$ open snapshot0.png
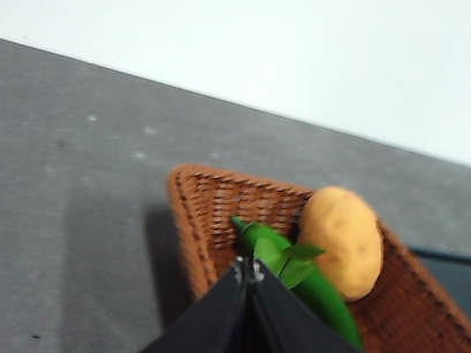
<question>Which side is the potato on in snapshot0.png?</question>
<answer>Right</answer>
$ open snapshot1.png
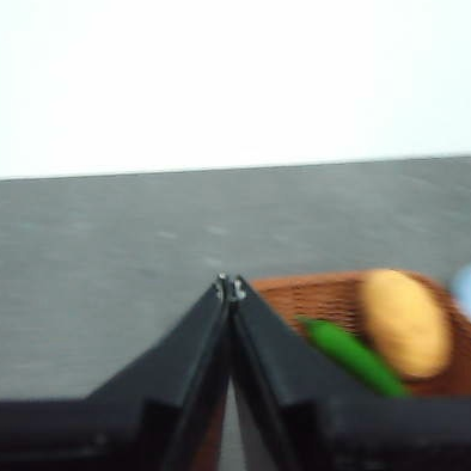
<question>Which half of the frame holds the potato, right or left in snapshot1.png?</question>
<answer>Right</answer>
